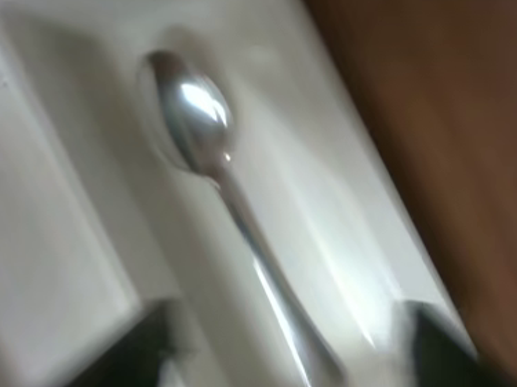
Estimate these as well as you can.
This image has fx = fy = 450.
Looking at the gripper, is the spoon at pixel x=193, y=126 off to its left or its right?
Answer: left
Estimate depth: the spoon at pixel x=193, y=126.
Answer: 0.204 meters
